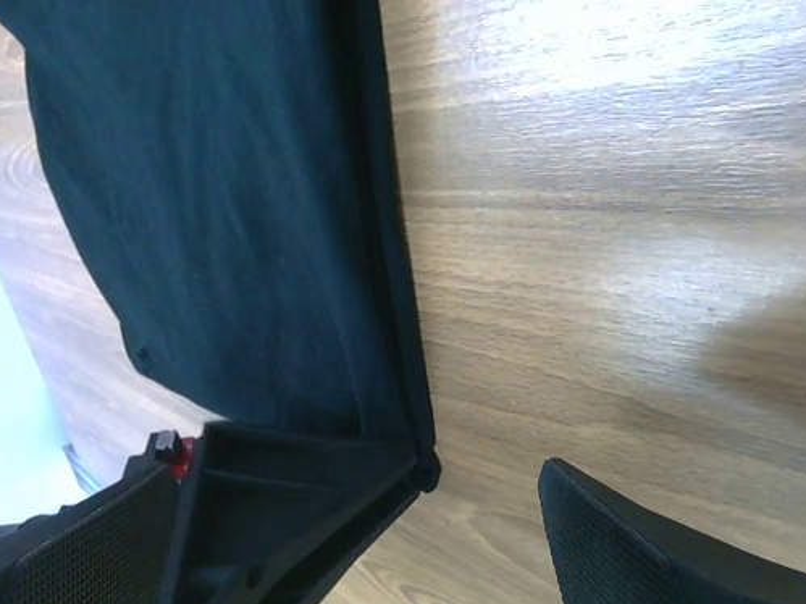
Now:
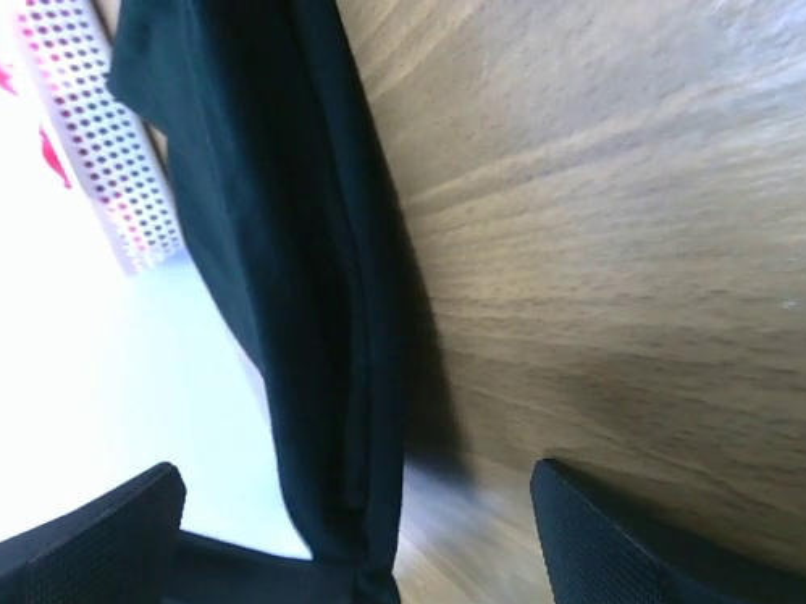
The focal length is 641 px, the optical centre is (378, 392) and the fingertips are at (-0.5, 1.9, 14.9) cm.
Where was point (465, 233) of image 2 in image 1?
[467, 228]
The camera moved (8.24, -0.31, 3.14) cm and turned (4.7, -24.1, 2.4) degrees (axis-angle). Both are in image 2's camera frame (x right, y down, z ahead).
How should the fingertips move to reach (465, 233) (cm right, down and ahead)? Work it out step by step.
Match in image 1: (467, 228)
Lens distortion: small
With the camera's turn undone = (467, 228) rotated by (-4.7, 24.1, -2.4) degrees = (766, 252)
Disparity in x = 766 - 465 = 301 px
Pixels from centre = 766 - 378 = 388 px
Depth = (focal length * move right - pixels from centre * move ahead) / disparity = (641 * 8.24 - 388 * 3.14) / 301 = (5281.84 - 1218.32) / 301 = 4063.52 / 301 = 13.5 cm
Right of the camera = (x - centre x) * depth / focal length = (465 - 378) * 13.5 / 641 = 1.8 cm
Down from the camera = (y - centre y) * depth / focal length = (233 - 392) * 13.5 / 641 = -3.3 cm
Offset = (right, down, depth) - fingertips = (1.8, -3.3, 13.5) - (-0.5, 1.9, 14.9) = (2.3, -5.2, -1.4) cm
Would the fingertips close on that exact spot? no
